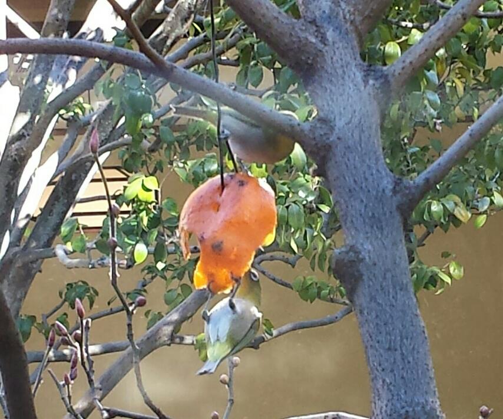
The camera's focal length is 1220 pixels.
### hey which is further back, the white-eye bird near (245, 135) or the brown twig with buds near (45, 359)
A) the brown twig with buds
B) the white-eye bird
A)

### How much larger is the depth of the spot at (142, 102) than that of the halved persimmon near (227, 227)?
A) 55.8 cm
B) 34.9 cm
C) 89.1 cm
D) 142.4 cm
A)

### Please tell me the depth of the spot at (242, 246) as seen from the camera.
A) 82.9 cm
B) 152.9 cm
A)

### How far does the spot at (364, 115) lie from the point of view of this shot?
A) 86.2 cm
B) 43.3 cm
C) 61.1 cm
A)

### If I'm looking through this camera, how far away is the spot at (260, 23)?
A) 163.2 cm
B) 89.6 cm
C) 27.0 cm
D) 49.1 cm
B)

### dist the spot at (364, 115) to the halved persimmon near (227, 227)?
A) 12.9 cm
B) 7.8 cm
A)

